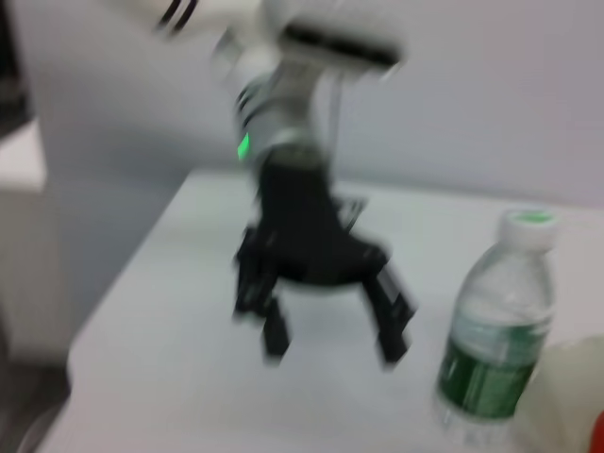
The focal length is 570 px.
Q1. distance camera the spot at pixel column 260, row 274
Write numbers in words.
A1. thirty-three centimetres

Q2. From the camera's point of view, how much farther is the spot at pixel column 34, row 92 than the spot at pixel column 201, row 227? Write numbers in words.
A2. nineteen centimetres

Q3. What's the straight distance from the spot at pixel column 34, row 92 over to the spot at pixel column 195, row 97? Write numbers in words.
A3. twenty-three centimetres

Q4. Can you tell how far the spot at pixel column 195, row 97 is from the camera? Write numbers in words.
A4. seventy-six centimetres

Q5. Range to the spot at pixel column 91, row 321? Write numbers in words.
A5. forty-seven centimetres

